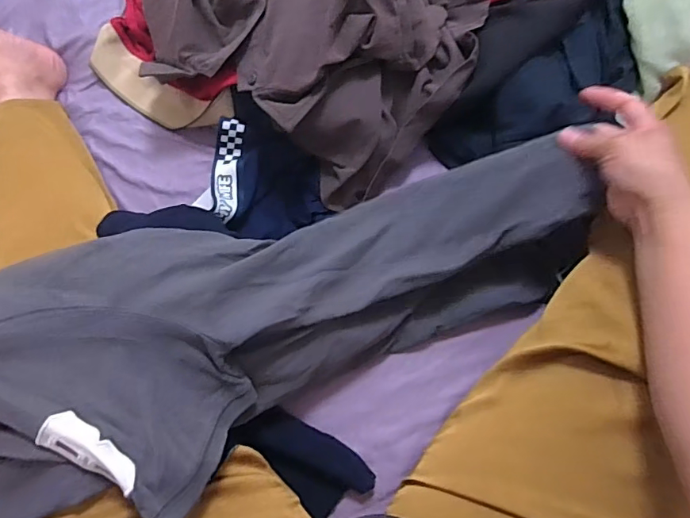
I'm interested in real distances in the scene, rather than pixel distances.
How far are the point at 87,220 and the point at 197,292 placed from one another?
0.573 feet

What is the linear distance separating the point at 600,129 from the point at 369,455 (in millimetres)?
390

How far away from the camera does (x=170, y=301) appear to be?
1.300 ft

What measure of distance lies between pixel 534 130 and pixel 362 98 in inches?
7.48

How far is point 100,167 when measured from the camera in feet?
1.779

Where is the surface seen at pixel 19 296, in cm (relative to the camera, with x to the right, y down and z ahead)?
(-26.2, 3.0, 36.4)

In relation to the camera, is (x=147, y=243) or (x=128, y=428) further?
(x=147, y=243)

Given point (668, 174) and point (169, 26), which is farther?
point (169, 26)

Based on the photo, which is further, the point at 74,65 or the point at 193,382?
the point at 74,65

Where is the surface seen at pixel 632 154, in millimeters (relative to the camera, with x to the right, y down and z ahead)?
(236, -90, 428)

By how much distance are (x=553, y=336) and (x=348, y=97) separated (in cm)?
30.6

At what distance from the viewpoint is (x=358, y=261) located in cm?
48.2

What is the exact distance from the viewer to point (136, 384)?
0.377m

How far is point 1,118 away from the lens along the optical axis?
0.499 meters

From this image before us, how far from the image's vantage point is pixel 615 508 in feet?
1.308

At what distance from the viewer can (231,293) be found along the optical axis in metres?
0.418

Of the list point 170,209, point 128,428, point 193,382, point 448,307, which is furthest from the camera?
point 448,307

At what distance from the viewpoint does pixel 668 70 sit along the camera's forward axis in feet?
1.794

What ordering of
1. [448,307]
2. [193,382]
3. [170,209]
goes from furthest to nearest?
1. [448,307]
2. [170,209]
3. [193,382]

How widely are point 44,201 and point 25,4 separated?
1.029 feet

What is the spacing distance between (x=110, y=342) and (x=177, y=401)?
0.072 m

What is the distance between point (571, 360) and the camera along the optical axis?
1.460 ft

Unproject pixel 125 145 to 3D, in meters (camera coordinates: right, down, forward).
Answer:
(-0.270, -0.139, 0.553)
